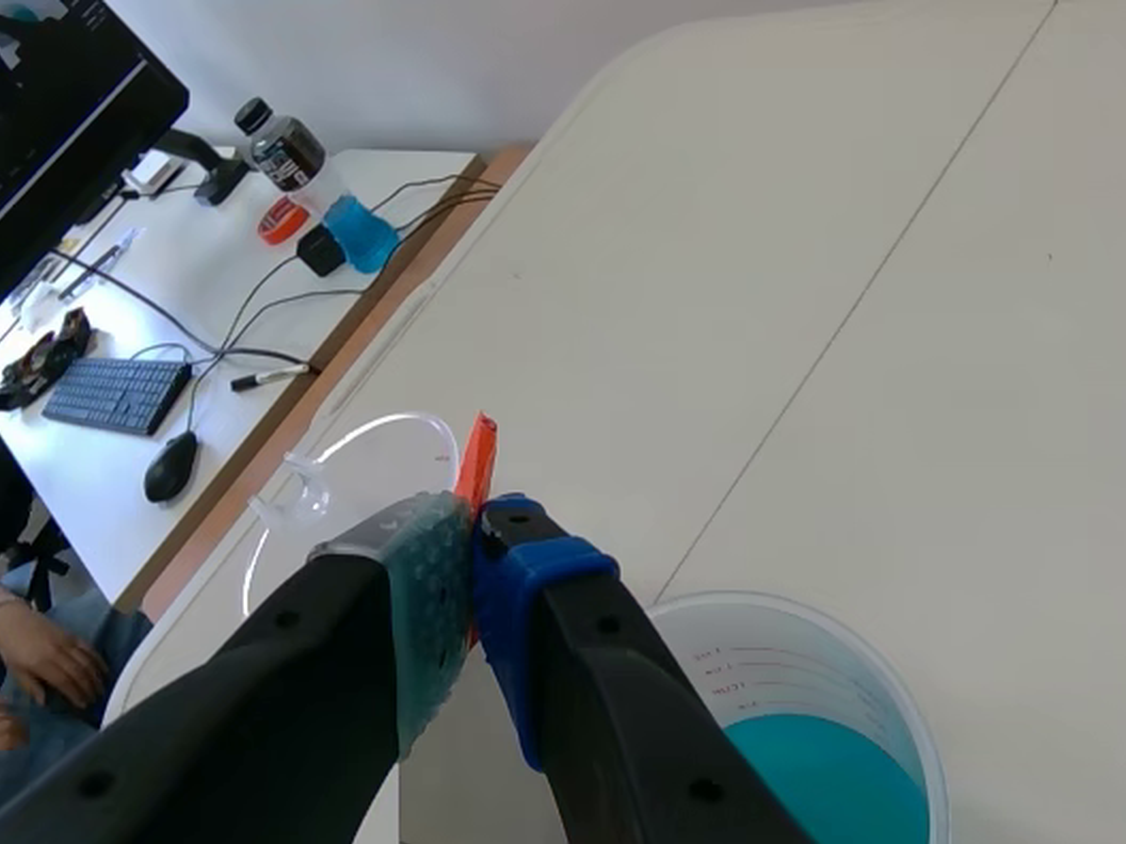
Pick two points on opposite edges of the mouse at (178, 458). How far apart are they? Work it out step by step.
True size: about 9.3 cm
Edges: (152, 499), (194, 435)
Size in pixels = sqrt((194 - 152)^2 + (499 - 435)^2) = 77 px
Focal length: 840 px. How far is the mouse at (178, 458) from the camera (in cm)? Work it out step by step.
Depth = focal length * true size / size in pixels = 840 * 9.3 / 77 = 101.5 cm
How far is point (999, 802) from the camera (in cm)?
22.1
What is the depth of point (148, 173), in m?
1.725
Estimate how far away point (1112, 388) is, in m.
0.264
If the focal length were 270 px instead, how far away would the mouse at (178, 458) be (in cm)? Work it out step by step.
Depth = focal length * true size / size in pixels = 270 * 9.3 / 77 = 32.6 cm
